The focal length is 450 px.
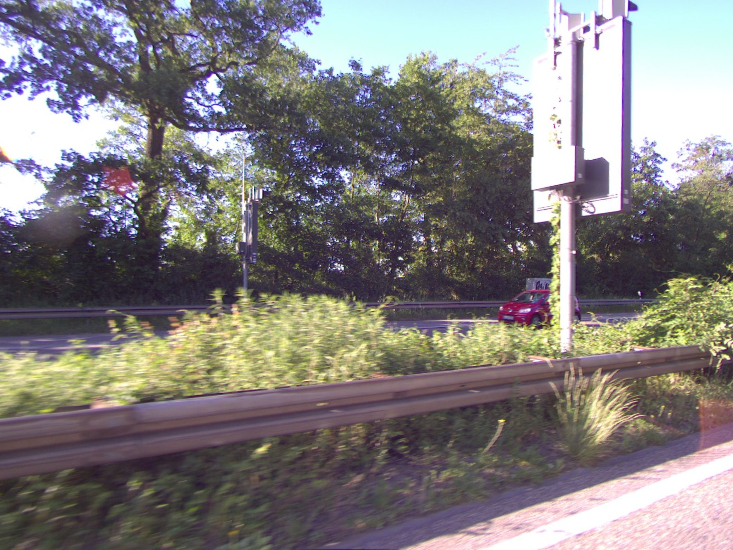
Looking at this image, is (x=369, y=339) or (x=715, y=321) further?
(x=715, y=321)

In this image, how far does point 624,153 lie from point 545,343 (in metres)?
2.65

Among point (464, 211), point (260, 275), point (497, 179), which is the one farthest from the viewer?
point (497, 179)

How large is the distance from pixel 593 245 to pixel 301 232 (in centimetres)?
2277

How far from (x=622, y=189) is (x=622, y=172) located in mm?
215

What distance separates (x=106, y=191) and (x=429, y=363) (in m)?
17.3

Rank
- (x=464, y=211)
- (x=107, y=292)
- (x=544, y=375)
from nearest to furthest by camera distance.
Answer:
(x=544, y=375) < (x=107, y=292) < (x=464, y=211)

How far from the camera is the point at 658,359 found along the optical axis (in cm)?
548

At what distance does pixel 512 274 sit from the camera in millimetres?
28658

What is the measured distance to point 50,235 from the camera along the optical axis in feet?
53.3

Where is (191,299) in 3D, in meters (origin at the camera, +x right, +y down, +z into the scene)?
(-7.03, 0.94, 17.89)

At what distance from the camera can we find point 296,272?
2149cm

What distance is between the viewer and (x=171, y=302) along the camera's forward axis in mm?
15389

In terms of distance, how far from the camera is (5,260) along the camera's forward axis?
16293 millimetres

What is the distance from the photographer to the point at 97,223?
16960 millimetres

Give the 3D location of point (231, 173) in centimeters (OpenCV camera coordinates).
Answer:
(-668, -481, 2211)

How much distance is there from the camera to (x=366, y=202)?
867 inches

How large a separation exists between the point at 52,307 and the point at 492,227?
18.7m

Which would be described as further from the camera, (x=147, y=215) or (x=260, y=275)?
(x=260, y=275)

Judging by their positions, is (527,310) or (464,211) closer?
(527,310)

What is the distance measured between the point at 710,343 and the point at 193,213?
28.0m

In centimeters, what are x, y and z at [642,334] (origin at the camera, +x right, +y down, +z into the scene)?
(389, 81, 647)

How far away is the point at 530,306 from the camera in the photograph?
1833 centimetres
